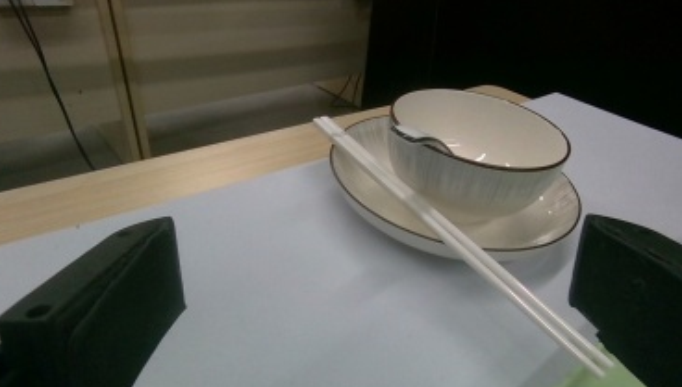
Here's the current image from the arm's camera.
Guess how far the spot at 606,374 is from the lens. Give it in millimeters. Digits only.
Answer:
196
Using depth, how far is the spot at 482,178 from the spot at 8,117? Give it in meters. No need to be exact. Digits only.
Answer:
1.38
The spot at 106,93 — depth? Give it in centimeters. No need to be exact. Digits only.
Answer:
126
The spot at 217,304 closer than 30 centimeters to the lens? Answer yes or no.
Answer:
Yes.
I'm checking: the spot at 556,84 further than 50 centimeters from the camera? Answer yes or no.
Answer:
Yes.
